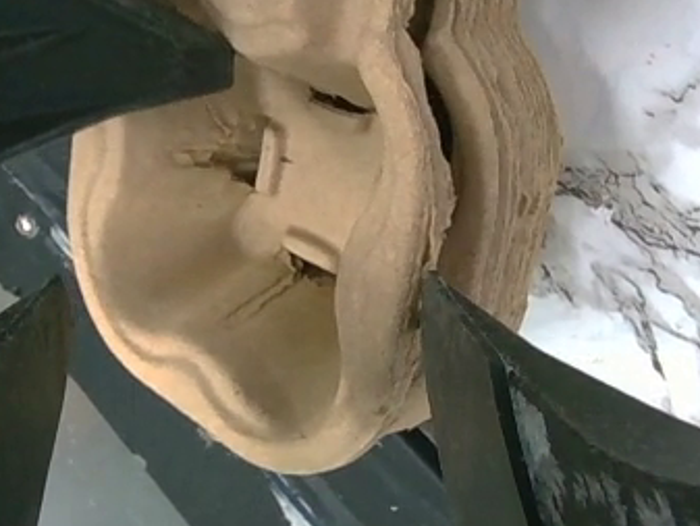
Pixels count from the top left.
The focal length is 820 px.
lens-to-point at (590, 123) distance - 21.6 centimeters.
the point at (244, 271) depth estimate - 20.3 centimeters.
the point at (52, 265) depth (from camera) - 36.3 centimeters.
